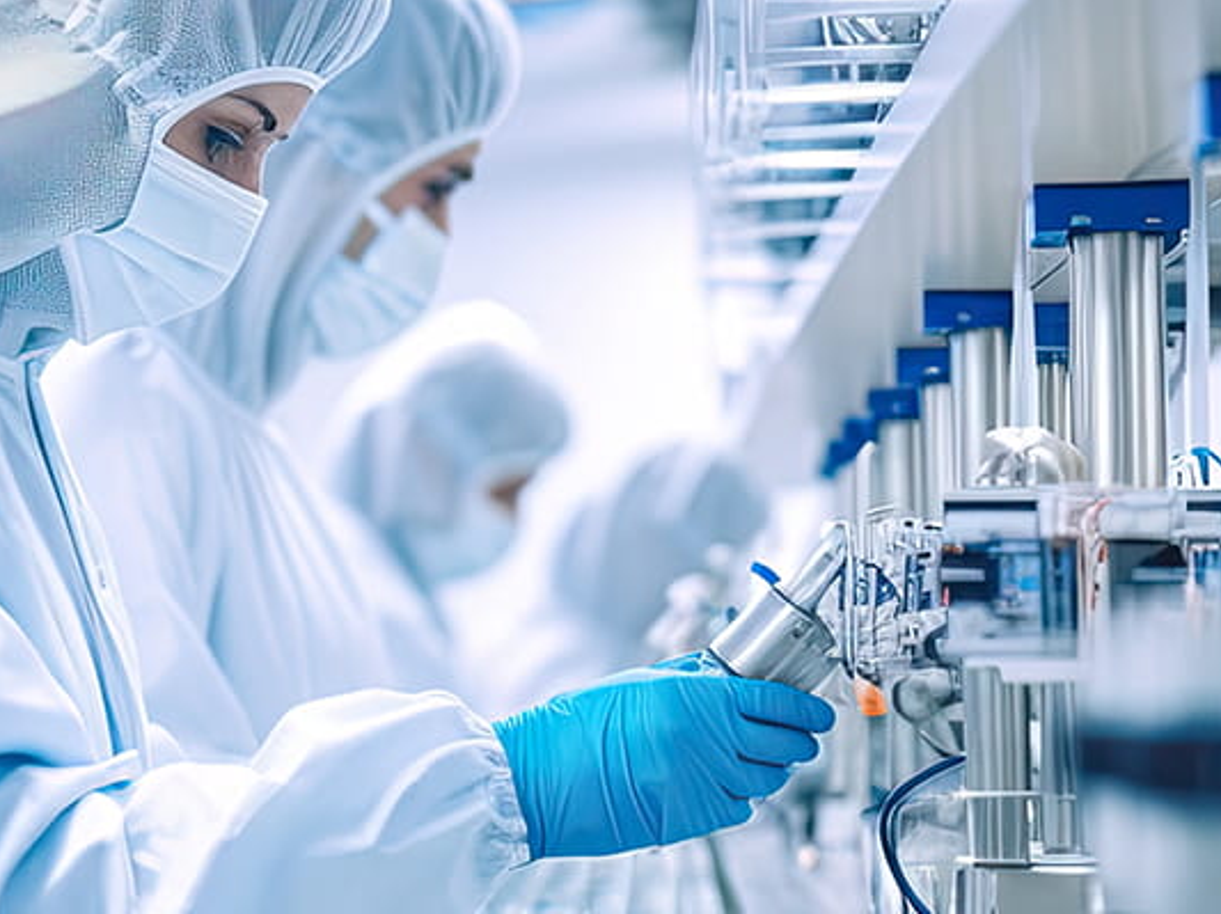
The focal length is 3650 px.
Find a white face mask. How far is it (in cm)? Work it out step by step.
Location: (163, 248)
Opposite edges: (76, 319), (241, 188)
Size in pixels = √((241 - 76)² + (319 - 188)²) = 211 px
True size ≈ 12.2 cm
Distance from the camera = focal length × true size / size in pixels = 3650 × 12.2 / 211 = 211.0 cm
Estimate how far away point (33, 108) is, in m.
1.987
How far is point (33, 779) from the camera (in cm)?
180.8
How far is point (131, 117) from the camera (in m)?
2.033
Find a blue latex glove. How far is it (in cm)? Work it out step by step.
Location: (656, 757)
Opposite edges: (516, 789), (832, 720)
Size in pixels = √((832 - 516)² + (789 - 720)²) = 323 px
True size ≈ 17.1 cm
Distance from the camera = focal length × true size / size in pixels = 3650 × 17.1 / 323 = 193.2 cm
